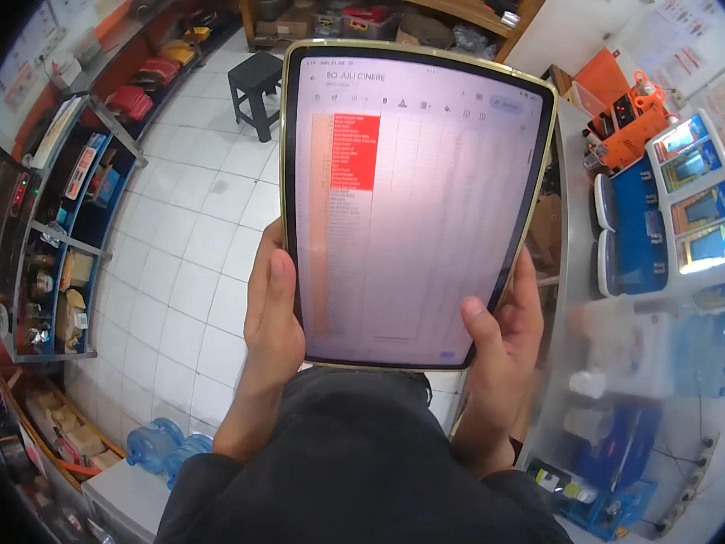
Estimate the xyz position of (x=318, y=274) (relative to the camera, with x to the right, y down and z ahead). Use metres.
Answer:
(-0.031, 0.002, 0.198)

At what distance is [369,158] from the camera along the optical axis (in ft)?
0.503

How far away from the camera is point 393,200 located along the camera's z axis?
0.547ft

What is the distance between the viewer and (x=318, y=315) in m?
0.219

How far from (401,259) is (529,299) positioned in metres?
0.102

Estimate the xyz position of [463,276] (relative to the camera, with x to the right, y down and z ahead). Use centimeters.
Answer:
(7.3, 0.4, 19.3)

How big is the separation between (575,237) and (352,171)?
3.407ft

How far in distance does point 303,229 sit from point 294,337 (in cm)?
7.8

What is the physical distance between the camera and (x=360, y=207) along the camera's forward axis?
0.170 metres

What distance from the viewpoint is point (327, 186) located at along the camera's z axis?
164 millimetres

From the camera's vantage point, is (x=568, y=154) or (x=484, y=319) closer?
(x=484, y=319)

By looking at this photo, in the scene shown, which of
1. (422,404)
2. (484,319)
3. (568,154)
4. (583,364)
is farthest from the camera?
(568,154)

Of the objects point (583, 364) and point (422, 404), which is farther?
point (583, 364)

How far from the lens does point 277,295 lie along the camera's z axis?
0.185 m

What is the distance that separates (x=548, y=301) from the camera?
1271 mm

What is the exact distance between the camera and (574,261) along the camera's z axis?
0.792 metres

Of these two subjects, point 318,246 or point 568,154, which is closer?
point 318,246

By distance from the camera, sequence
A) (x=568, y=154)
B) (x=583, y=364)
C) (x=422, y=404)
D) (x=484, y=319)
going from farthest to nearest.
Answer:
(x=568, y=154), (x=583, y=364), (x=422, y=404), (x=484, y=319)

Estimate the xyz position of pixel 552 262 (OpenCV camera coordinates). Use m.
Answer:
(1.066, -0.049, 1.312)

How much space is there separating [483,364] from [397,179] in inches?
5.44

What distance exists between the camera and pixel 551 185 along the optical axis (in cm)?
147.5

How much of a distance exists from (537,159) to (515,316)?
0.117 meters
